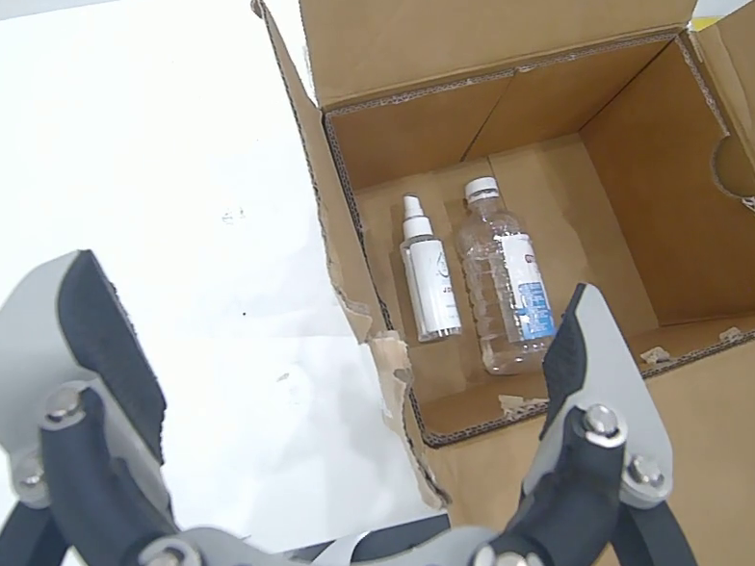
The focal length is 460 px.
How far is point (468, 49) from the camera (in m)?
0.319
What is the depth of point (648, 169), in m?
0.418
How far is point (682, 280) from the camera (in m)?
0.414
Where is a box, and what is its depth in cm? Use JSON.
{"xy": [677, 215], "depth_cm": 40.1}
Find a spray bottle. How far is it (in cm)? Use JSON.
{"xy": [431, 276], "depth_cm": 41.6}
